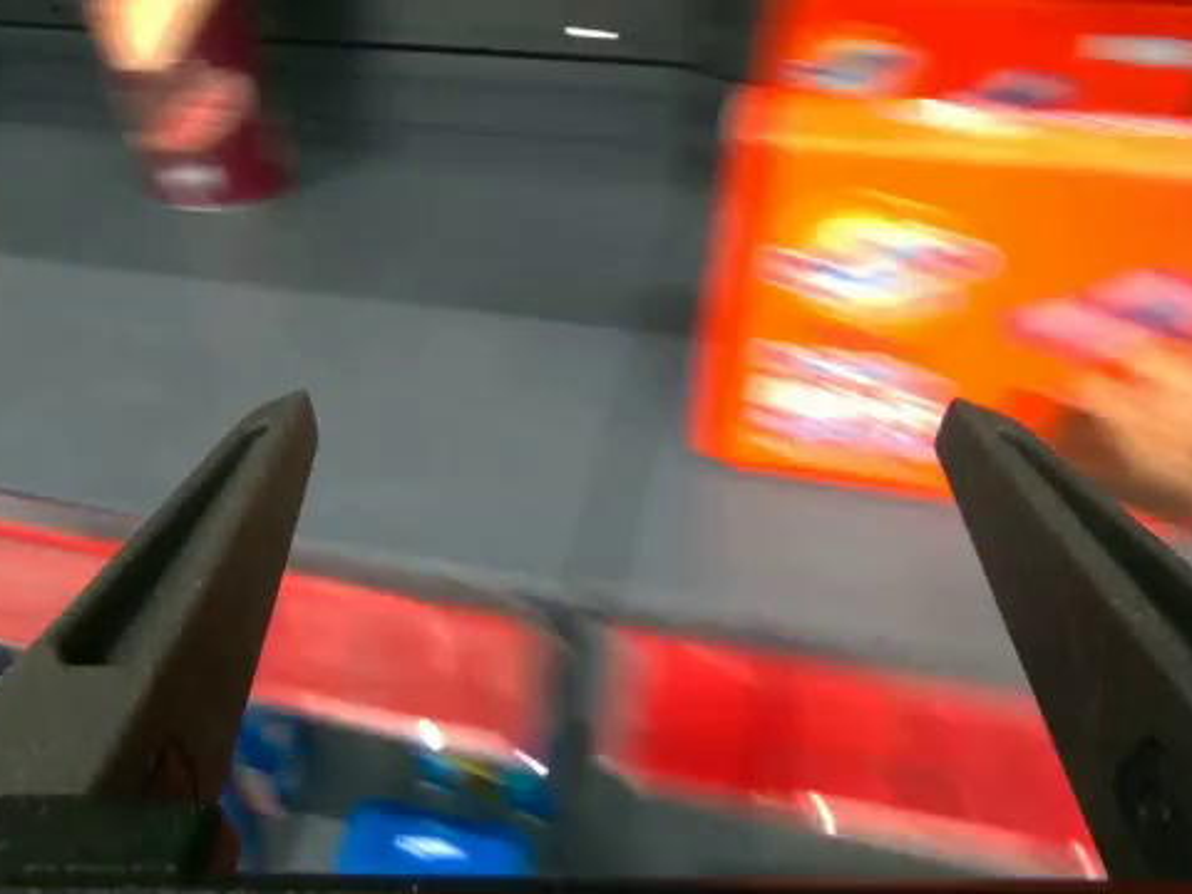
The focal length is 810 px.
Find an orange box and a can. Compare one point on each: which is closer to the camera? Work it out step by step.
Orange box: pixel (1026, 296), depth ≈ 18.9 cm
Can: pixel (192, 112), depth ≈ 34.9 cm
Compare the depths: 18.9 < 34.9
Closer: orange box
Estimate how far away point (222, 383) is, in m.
0.27
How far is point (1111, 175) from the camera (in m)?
0.17
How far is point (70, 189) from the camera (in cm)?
39.7
